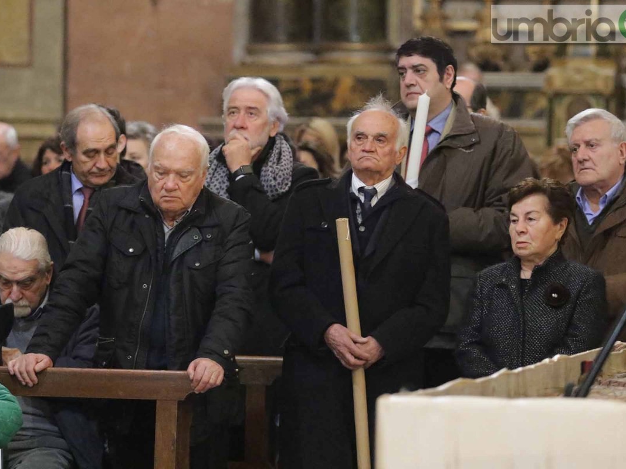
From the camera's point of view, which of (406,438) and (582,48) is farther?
(582,48)

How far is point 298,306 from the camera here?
9188 millimetres

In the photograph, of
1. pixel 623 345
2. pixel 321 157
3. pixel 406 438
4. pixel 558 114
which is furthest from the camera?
pixel 558 114

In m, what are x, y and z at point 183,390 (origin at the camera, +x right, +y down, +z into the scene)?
(-0.44, 0.53, 8.72)

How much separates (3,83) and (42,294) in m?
13.6

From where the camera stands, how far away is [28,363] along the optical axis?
8.91m

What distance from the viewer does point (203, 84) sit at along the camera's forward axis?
77.4 ft

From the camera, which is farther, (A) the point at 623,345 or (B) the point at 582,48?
(B) the point at 582,48

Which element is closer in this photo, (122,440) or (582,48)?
(122,440)

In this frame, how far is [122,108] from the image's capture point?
76.3ft

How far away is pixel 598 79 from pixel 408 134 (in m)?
13.4

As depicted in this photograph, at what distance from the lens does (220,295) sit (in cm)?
926

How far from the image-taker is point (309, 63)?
23001 mm

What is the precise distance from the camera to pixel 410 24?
24277 mm

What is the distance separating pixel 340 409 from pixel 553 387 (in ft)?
7.89

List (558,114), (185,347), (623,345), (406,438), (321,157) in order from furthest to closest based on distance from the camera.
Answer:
(558,114) > (321,157) > (185,347) > (623,345) > (406,438)

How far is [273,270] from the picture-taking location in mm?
9532

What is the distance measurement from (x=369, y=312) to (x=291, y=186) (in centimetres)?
181

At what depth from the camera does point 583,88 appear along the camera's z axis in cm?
2344

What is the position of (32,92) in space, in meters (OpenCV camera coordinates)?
(-2.53, -1.28, 23.23)

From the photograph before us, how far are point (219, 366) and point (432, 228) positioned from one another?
1.11 metres

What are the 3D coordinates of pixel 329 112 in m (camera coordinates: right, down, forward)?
(0.14, -1.06, 22.50)

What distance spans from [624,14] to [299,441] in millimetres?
16045
